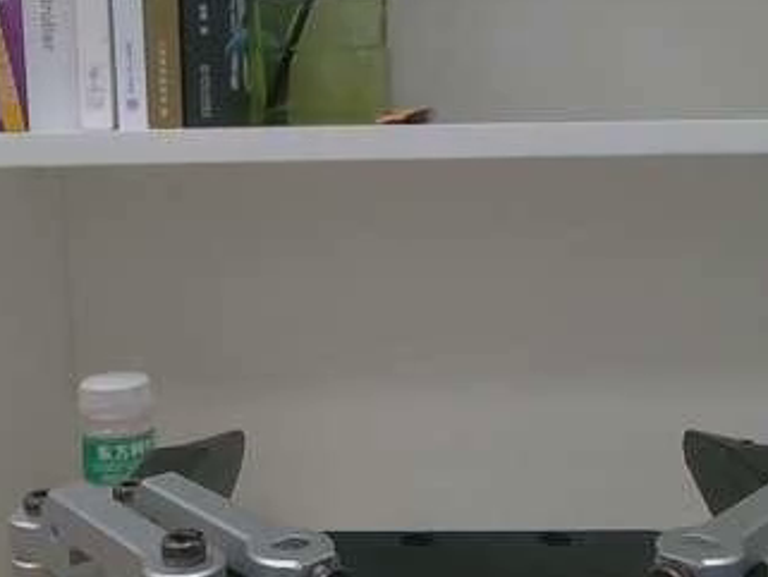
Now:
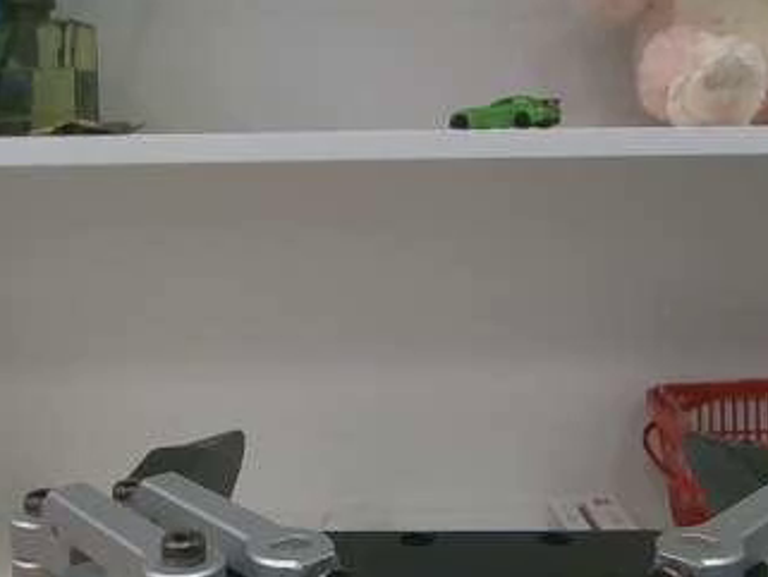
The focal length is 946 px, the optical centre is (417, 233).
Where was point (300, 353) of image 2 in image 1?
[577, 372]
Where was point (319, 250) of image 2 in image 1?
[601, 256]
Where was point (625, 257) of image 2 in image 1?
out of view
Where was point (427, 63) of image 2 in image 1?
[727, 44]
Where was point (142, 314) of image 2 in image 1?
[401, 329]
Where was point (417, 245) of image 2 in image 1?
[711, 250]
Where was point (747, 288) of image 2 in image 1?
out of view
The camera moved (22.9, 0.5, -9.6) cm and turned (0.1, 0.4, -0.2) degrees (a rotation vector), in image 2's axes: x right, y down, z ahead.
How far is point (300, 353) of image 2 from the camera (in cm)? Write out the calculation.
Same point in image 1: (577, 372)
Lens distortion: small
With the camera's turn undone = (577, 372) rotated by (-0.1, -0.4, 0.2) degrees = (570, 374)
Parallax in x = 570 − 300 = 270 px
Pixels from centre = 570 − 417 = 153 px
Depth = (focal length × move right − pixels from centre × move ahead) ÷ parallax = (946 × 22.9 − 153 × (-9.6)) ÷ 270 = (21663.4 − (-1468.8)) ÷ 270 = 23132.2 ÷ 270 = 85.7 cm
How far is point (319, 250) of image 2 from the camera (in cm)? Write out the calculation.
Same point in image 1: (601, 256)
Lens distortion: small
With the camera's turn undone = (601, 256) rotated by (-0.1, -0.4, 0.2) degrees = (594, 258)
Parallax in x = 594 − 319 = 275 px
Pixels from centre = 594 − 417 = 177 px
Depth = (focal length × move right − pixels from centre × move ahead) ÷ parallax = (946 × 22.9 − 177 × (-9.6)) ÷ 275 = (21663.4 − (-1699.2)) ÷ 275 = 23362.6 ÷ 275 = 85.0 cm
